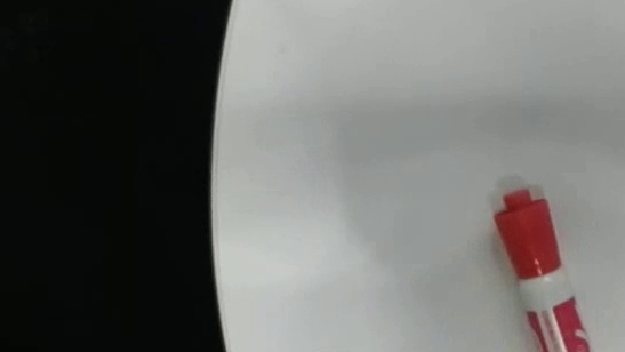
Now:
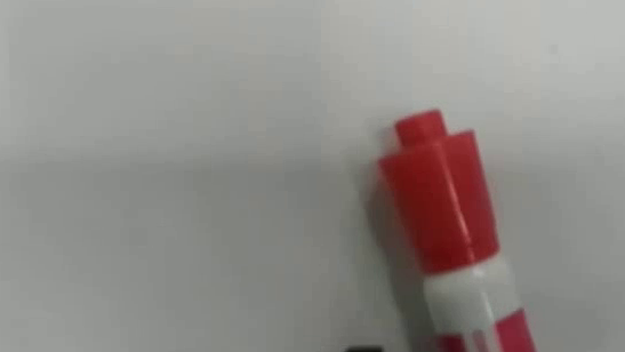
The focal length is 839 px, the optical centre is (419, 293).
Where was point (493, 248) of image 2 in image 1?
[557, 264]
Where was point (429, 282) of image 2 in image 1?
[521, 283]
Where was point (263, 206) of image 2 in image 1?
[433, 237]
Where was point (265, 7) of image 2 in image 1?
[434, 131]
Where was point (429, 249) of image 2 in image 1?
[521, 265]
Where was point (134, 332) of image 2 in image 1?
[366, 302]
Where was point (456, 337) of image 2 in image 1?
[534, 313]
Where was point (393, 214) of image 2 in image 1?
[504, 242]
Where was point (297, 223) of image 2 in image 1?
[452, 246]
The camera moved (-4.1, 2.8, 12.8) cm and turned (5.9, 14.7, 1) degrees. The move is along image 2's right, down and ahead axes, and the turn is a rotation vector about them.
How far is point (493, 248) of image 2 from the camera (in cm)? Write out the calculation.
Match in image 1: (557, 264)
Lens distortion: small
Without the rotation = (557, 264) rotated by (-5.9, -14.7, -1) degrees = (340, 350)
Shift in x = 340 - 493 = -153 px
Pixels from centre = 340 - 419 = -79 px
Depth = (focal length * move right - pixels from centre * move ahead) / shift = (839 * (-4.1) - (-79) * 12.8) / (-153) = (-3439.9 - (-1011.2)) / (-153) = -2428.7 / (-153) = 15.9 cm
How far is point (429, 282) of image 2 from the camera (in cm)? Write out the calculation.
Match in image 1: (521, 283)
Lens distortion: small
Without the rotation = (521, 283) rotated by (-5.9, -14.7, -1) degrees = (305, 370)
Shift in x = 305 - 429 = -124 px
Pixels from centre = 305 - 419 = -114 px
Depth = (focal length * move right - pixels from centre * move ahead) / shift = (839 * (-4.1) - (-114) * 12.8) / (-124) = (-3439.9 - (-1459.2)) / (-124) = -1980.7 / (-124) = 16.0 cm
